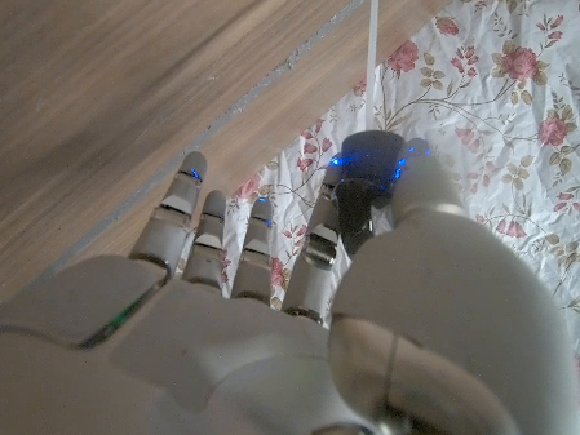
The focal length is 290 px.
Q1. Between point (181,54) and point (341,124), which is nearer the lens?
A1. point (181,54)

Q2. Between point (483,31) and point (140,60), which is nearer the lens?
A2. point (140,60)

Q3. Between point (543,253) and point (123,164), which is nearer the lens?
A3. point (123,164)

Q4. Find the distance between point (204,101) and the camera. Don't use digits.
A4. two hundred twenty-seven millimetres

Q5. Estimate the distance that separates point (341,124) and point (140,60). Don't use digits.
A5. four hundred thirty-three millimetres

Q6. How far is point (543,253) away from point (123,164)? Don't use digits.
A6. six hundred seventy-one millimetres

